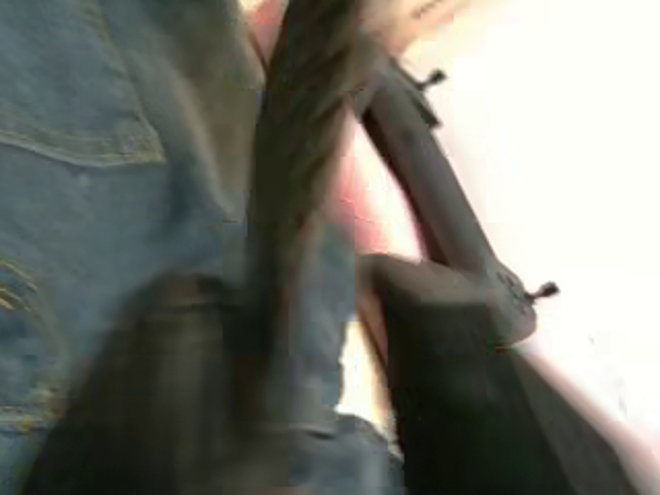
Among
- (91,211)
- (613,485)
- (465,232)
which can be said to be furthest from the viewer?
(465,232)

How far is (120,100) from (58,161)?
5.3cm

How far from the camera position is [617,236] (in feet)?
1.753

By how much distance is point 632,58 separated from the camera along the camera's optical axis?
1.806 feet

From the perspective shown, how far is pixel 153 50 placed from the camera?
29.7 cm

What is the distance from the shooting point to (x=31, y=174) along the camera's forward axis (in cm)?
20.7

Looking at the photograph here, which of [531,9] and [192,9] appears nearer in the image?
[192,9]

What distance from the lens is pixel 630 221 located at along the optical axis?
0.533 metres

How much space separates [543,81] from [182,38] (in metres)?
0.325

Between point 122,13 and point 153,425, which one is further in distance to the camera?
point 122,13

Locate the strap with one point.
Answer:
[302, 137]

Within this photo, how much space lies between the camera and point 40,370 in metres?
0.176

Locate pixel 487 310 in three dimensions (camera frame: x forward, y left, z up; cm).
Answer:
(8.1, -1.5, -0.6)

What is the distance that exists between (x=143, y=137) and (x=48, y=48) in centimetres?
4.3

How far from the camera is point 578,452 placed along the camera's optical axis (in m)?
0.069

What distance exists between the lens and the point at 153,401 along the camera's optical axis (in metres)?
0.070

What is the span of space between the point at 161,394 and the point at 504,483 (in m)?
0.030

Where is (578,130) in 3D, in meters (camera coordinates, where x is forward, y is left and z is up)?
(0.552, -0.157, 0.074)
